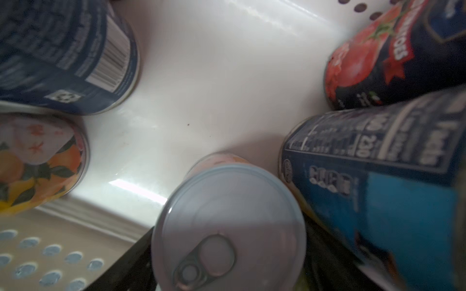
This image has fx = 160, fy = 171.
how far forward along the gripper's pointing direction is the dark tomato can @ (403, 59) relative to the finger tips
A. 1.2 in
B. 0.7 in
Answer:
A.
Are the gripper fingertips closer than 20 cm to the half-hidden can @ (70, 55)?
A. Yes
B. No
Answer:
A.
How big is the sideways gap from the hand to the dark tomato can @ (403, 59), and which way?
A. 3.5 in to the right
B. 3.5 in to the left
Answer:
A.
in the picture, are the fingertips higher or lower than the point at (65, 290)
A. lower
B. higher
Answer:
B.
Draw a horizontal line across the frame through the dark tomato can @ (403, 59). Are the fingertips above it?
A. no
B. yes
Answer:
A.
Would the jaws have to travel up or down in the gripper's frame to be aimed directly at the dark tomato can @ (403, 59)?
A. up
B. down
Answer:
A.
